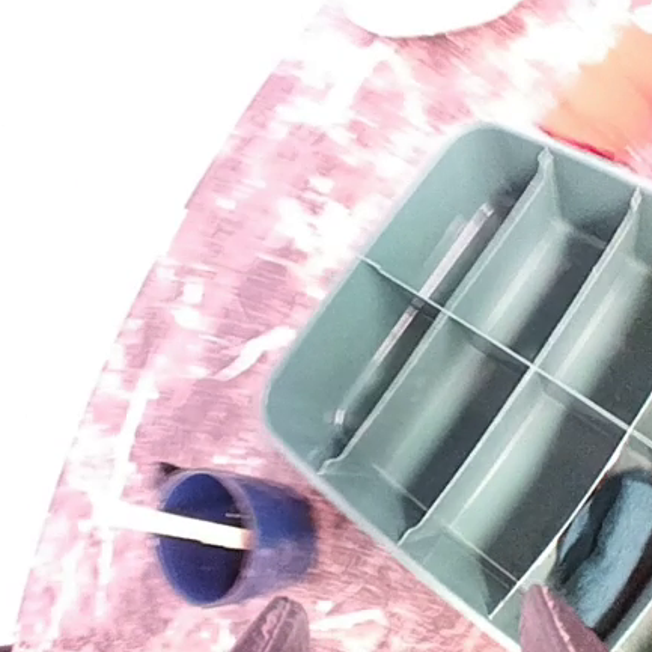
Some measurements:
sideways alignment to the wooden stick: Left 178 millimetres.
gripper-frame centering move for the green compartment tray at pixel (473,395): Right 43 millimetres, down 81 millimetres.
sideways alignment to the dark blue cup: Left 137 millimetres.
